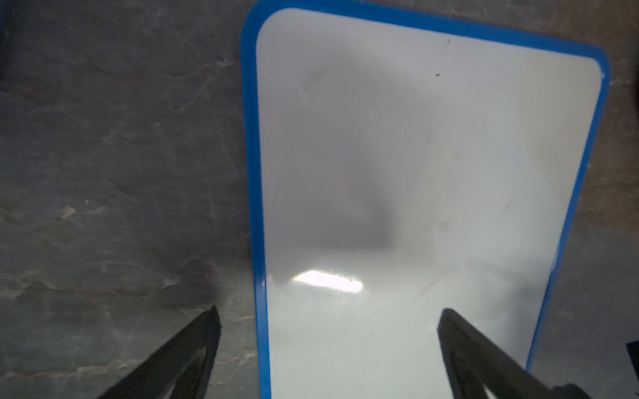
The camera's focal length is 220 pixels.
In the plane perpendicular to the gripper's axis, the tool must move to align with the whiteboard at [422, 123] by 51 millimetres right and 68 millimetres up.
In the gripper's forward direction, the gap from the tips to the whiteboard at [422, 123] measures 55 millimetres.
